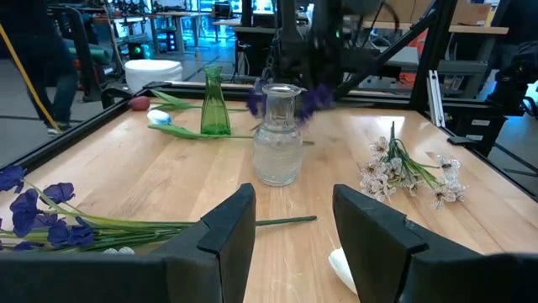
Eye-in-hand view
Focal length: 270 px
Find the purple bloom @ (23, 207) in the camera frame (x right, y down, z forward) and report its coordinates in cm. -19.6, 4.2, 21.3
Suppose the fingertips of the gripper sit at the origin. Along the camera axes, x right, y down, z forward, where is the purple blossom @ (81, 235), in cm? -17.9, 5.3, 13.0
